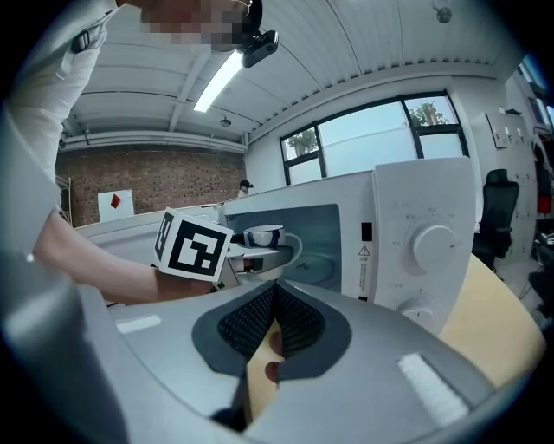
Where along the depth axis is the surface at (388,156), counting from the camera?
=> 1.589 m, roughly.
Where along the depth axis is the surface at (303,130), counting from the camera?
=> 2.418 m, roughly.
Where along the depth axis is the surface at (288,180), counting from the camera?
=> 2.869 m, roughly.
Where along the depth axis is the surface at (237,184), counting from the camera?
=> 3.239 m, roughly.
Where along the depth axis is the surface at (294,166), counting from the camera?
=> 2.772 m, roughly.
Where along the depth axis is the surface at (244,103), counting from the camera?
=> 1.854 m, roughly.
